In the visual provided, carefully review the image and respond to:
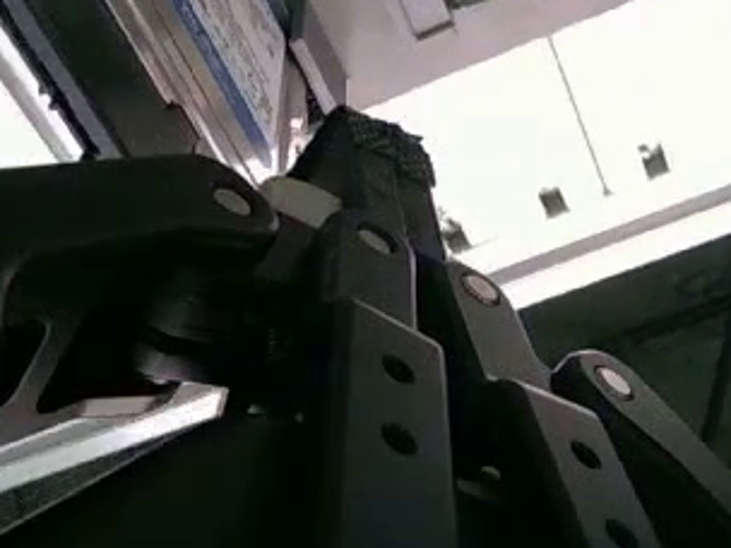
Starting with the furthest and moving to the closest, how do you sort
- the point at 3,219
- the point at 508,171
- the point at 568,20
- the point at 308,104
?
the point at 508,171, the point at 568,20, the point at 308,104, the point at 3,219

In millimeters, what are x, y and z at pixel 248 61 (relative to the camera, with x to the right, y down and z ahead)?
(-29, -54, 237)

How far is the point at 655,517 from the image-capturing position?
0.11m

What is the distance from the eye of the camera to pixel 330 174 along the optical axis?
0.477 feet

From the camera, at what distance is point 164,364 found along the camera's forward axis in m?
0.11

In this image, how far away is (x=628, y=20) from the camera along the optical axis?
33.3cm

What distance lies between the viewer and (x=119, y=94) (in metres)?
0.17

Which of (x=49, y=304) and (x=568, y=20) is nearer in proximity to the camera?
(x=49, y=304)

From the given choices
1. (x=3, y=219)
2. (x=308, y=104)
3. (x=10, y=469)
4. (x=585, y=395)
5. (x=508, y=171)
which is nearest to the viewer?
(x=3, y=219)

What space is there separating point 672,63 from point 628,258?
0.08 m

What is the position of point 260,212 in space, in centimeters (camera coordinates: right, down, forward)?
(-1.2, -0.7, 11.2)

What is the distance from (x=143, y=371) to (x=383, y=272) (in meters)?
0.03

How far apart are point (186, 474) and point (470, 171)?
0.971ft

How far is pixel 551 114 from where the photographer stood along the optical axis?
1.156ft

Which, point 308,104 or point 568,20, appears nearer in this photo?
point 308,104

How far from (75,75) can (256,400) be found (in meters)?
0.09

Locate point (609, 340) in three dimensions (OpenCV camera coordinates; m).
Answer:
(0.360, 0.097, 1.450)

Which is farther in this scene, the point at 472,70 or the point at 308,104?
the point at 472,70

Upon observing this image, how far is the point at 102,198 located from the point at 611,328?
1.40 metres

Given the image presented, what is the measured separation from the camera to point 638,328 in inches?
56.41

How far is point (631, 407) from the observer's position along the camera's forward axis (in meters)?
0.12

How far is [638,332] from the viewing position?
143.9cm
